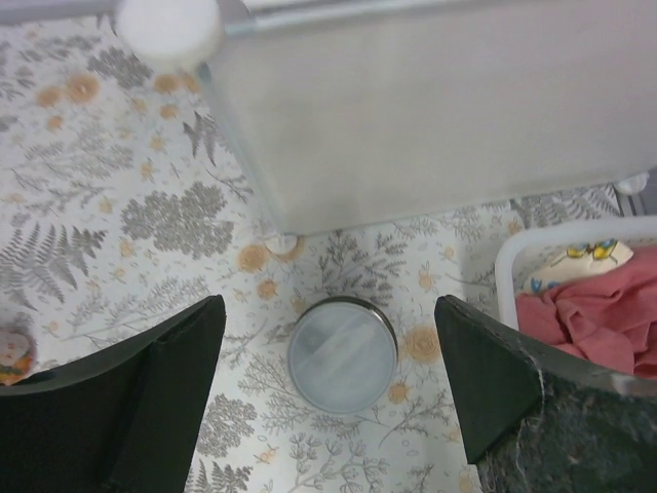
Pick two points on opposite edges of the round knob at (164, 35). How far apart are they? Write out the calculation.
Actual size ≈ 3.7 cm
Edge pixels: (118, 35), (223, 35)
Size in pixels = 223 − 118 = 105 px
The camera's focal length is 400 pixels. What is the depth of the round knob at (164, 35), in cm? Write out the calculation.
Depth = focal length × actual size / size in pixels = 400 × 3.7 / 105 = 14.1 cm
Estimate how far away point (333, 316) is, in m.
0.254
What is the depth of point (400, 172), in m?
0.311
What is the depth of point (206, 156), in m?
0.471
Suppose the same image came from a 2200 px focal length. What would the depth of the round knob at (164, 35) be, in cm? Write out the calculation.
Depth = focal length × actual size / size in pixels = 2200 × 3.7 / 105 = 77.5 cm
